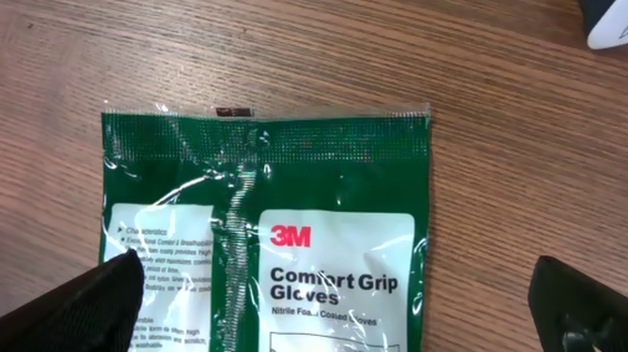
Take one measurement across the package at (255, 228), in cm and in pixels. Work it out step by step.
True span ≈ 13.7 cm
Opposite edges: (103, 228), (427, 228)
Span in the image = 427 - 103 = 324 px
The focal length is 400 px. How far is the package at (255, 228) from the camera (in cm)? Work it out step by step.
Distance = focal length × true span / span in the image = 400 × 13.7 / 324 = 16.9 cm
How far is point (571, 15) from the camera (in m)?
0.16
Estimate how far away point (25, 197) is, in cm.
18.9
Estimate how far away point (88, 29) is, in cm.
19.4
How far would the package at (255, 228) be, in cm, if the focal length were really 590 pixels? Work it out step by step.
Distance = focal length × true span / span in the image = 590 × 13.7 / 324 = 24.9 cm
